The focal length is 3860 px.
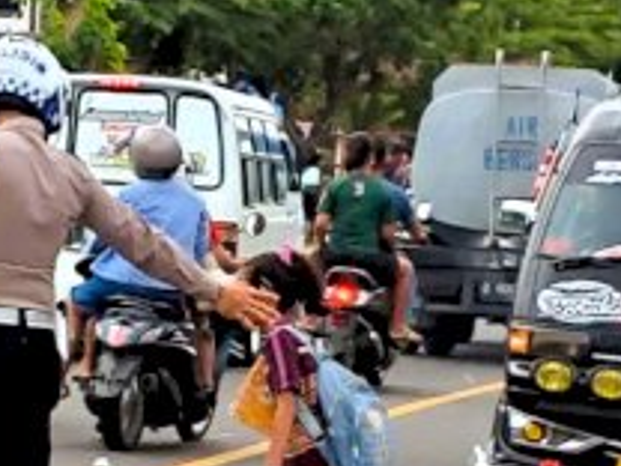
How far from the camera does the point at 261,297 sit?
12.4 metres

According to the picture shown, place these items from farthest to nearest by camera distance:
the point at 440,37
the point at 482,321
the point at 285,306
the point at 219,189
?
1. the point at 440,37
2. the point at 482,321
3. the point at 219,189
4. the point at 285,306

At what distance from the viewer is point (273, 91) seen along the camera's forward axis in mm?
67217

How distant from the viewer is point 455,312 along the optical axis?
35.1 meters

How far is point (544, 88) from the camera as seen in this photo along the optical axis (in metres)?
39.2

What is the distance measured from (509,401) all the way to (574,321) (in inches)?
22.7

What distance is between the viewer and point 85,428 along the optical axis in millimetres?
23378

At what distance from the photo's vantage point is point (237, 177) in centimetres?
3028

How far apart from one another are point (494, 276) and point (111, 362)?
13913 mm

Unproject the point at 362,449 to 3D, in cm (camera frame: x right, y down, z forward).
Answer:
(17, 71, 1267)

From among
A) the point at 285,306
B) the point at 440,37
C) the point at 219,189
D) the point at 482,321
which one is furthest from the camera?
the point at 440,37

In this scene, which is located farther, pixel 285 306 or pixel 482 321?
pixel 482 321

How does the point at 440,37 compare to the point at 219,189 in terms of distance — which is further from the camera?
the point at 440,37

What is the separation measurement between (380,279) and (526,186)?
11005 mm

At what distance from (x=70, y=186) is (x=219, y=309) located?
61cm

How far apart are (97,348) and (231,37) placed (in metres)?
41.6

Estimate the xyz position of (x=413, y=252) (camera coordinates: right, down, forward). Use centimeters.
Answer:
(95, 18, 3577)

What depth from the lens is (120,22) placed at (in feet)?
196

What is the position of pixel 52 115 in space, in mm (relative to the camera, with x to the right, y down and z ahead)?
(-831, -381, 12447)

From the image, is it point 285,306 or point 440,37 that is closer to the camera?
point 285,306

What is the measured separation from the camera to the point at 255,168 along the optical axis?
1231 inches

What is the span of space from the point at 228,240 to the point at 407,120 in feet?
145

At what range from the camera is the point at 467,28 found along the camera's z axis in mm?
70765
